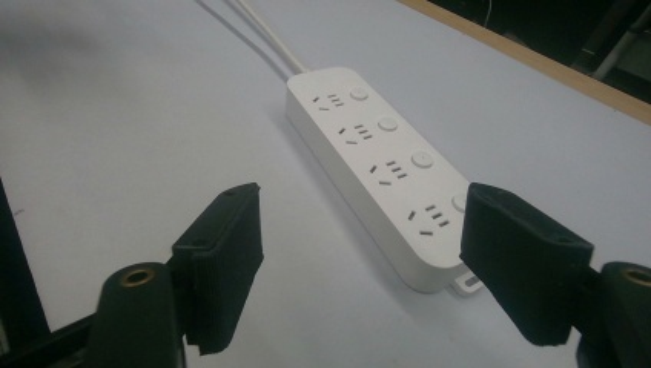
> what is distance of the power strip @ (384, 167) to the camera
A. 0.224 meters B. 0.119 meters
A
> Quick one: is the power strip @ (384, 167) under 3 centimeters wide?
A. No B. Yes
A
